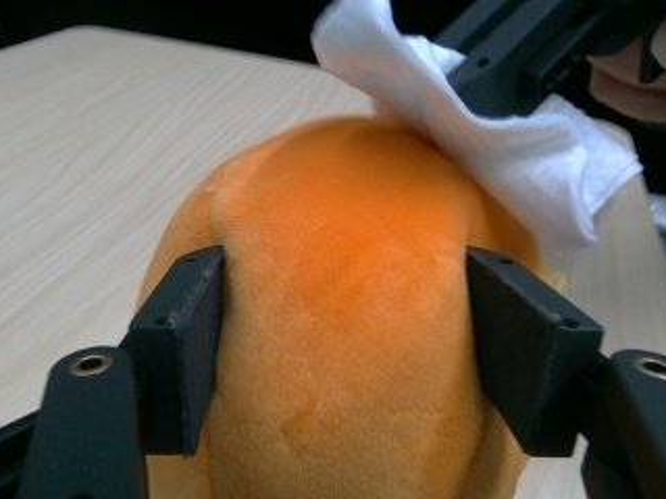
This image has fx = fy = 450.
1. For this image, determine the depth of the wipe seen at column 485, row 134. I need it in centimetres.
10.7 centimeters.
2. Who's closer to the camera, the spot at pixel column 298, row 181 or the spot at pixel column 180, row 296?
The spot at pixel column 180, row 296.
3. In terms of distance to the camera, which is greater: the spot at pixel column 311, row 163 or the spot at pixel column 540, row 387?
The spot at pixel column 311, row 163.
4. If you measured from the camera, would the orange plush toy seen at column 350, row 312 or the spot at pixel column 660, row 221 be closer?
The orange plush toy seen at column 350, row 312.
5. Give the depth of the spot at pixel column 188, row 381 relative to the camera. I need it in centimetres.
6.8 centimeters.
